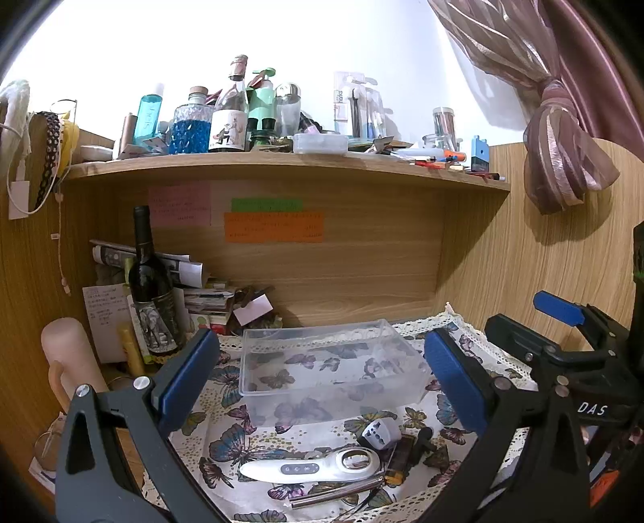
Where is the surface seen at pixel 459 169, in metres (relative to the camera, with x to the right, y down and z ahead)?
(0.219, -0.143, 0.331)

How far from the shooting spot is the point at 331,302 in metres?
0.561

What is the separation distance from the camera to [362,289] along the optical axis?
0.572 meters

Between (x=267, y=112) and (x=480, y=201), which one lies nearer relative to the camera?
(x=267, y=112)

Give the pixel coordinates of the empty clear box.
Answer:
(326, 362)

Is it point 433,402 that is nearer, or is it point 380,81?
point 433,402

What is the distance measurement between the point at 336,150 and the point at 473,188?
298 mm

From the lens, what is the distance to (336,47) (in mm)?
433

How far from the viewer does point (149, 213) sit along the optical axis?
0.945 ft

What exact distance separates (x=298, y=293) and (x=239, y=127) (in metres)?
0.363

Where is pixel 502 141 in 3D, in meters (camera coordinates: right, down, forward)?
(0.401, -0.262, 0.390)

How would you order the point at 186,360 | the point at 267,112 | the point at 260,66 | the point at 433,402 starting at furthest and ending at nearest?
the point at 260,66
the point at 267,112
the point at 433,402
the point at 186,360

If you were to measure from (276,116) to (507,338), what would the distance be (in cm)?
41.1

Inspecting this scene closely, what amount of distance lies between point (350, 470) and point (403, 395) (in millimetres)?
149

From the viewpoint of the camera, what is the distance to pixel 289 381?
0.367 meters

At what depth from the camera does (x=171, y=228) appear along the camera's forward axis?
0.442 metres

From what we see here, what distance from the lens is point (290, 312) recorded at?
0.544 metres

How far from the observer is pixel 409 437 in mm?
238
